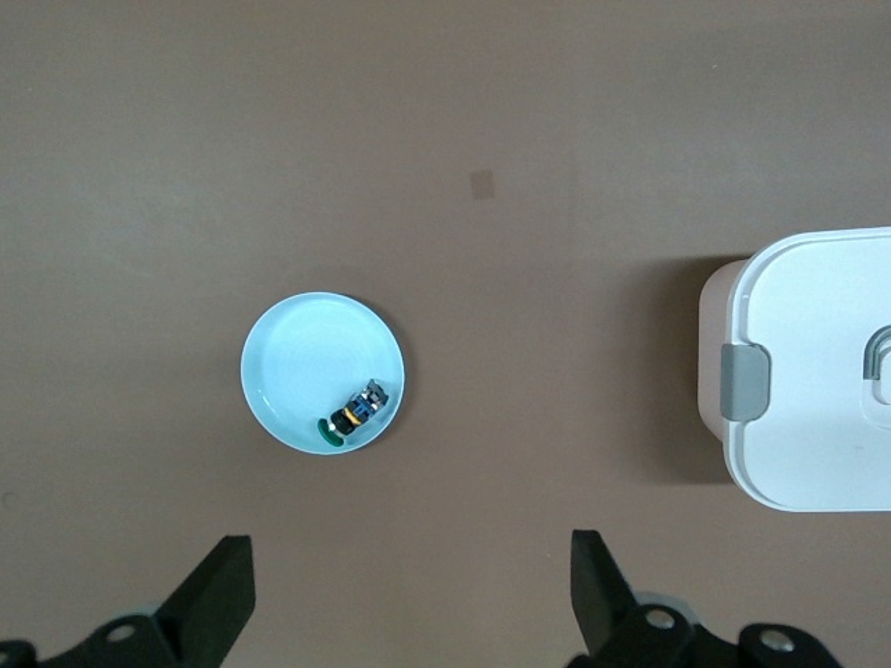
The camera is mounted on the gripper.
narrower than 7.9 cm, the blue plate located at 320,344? no
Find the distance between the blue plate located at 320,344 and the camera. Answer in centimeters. Close to 61.2 cm.
